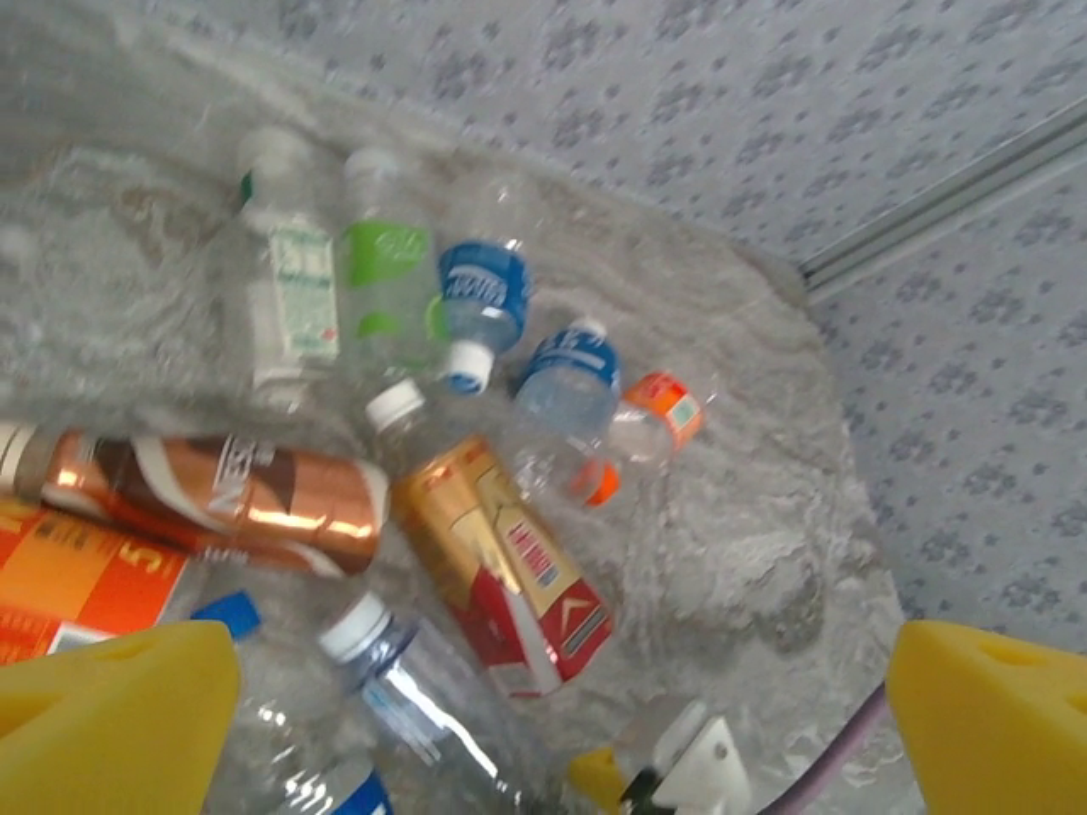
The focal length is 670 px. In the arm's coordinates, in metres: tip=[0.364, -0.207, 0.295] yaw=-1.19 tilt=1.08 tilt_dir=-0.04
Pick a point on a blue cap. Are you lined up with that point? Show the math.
Blue cap: pixel (243, 627)
Going straight down, the gripper lands at: (179, 728)
Gap right in the image ≈ 0.009 m
Gap up in the image ≈ 0.038 m
Image right, in the arm's axes = (cos(yaw), sin(yaw)) = (cos(-1.19), sin(-1.19)) = (0.372, -0.928)
Image up, in the arm's axes = (-sin(yaw), cos(yaw)) = (0.928, 0.372)
Move = gap right × image right + gap up × image up = 0.009 × (0.372, -0.928) + 0.038 × (0.928, 0.372) = (0.039, 0.006) m
Target = tip + move = (0.364, -0.207) + (0.039, 0.006) = (0.403, -0.201) m
Length of the move = √(0.039² + 0.006²) = 0.039 m
Lined up (within 0.02 m)? 0.039 ≥ 0.02, so no
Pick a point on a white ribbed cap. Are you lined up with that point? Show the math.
White ribbed cap: pixel (12, 433)
Going straight down, the gripper lands at: (179, 728)
Gap right in the image ≈ -0.093 m
Gap up in the image ≈ 0.104 m
Image right, in the arm's axes = (cos(yaw), sin(yaw)) = (cos(-1.19), sin(-1.19)) = (0.372, -0.928)
Image up, in the arm's axes = (-sin(yaw), cos(yaw)) = (0.928, 0.372)
Move = gap right × image right + gap up × image up = -0.093 × (0.372, -0.928) + 0.104 × (0.928, 0.372) = (0.062, 0.125) m
Target = tip + move = (0.364, -0.207) + (0.062, 0.125) = (0.426, -0.082) m
Length of the move = √(0.062² + 0.125²) = 0.140 m
Lined up (within 0.02 m)? 0.140 ≥ 0.02, so no
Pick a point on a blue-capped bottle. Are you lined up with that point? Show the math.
Blue-capped bottle: pixel (571, 377)
Going straight down, the gripper lands at: (179, 728)
Gap right in the image ≈ 0.168 m
Gap up in the image ≈ 0.207 m
Image right, in the arm's axes = (cos(yaw), sin(yaw)) = (cos(-1.19), sin(-1.19)) = (0.372, -0.928)
Image up, in the arm's axes = (-sin(yaw), cos(yaw)) = (0.928, 0.372)
Move = gap right × image right + gap up × image up = 0.168 × (0.372, -0.928) + 0.207 × (0.928, 0.372) = (0.255, -0.079) m
Target = tip + move = (0.364, -0.207) + (0.255, -0.079) = (0.619, -0.286) m
Length of the move = √(0.255² + (-0.079)²) = 0.267 m
Lined up (within 0.02 m)? 0.267 ≥ 0.02, so no
